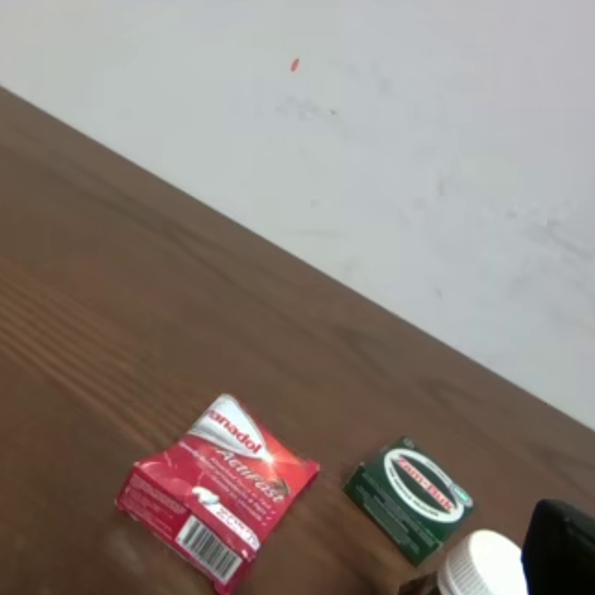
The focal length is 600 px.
> Looking down the gripper's axis, how far ahead of the tips is the white cap? No need to be exact.
~73 mm
> I need to center on the white cap. Shift left or right?
right
> wrist view, fingers at the white cap, up or down?
down
